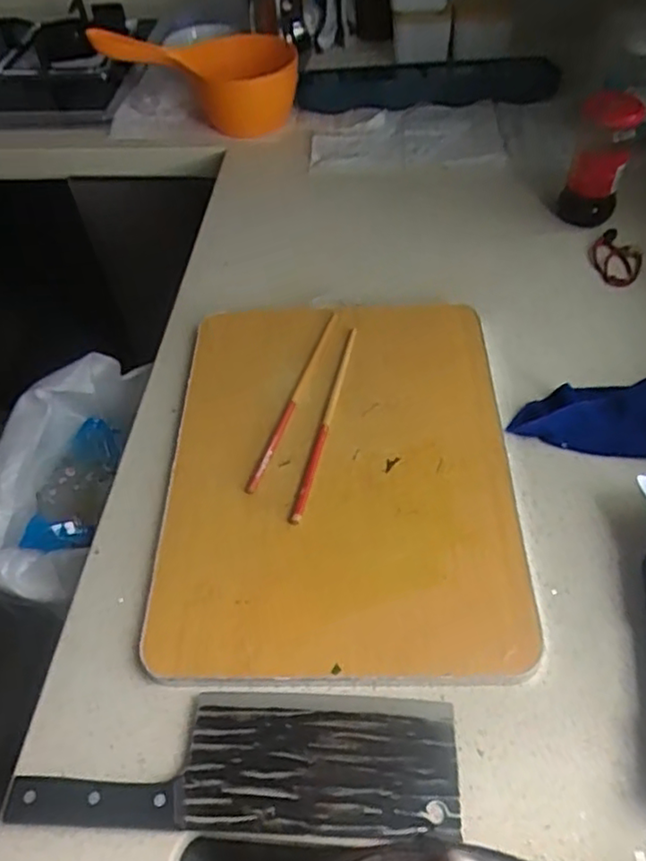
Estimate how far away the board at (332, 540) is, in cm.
60.3
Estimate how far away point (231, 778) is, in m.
0.442
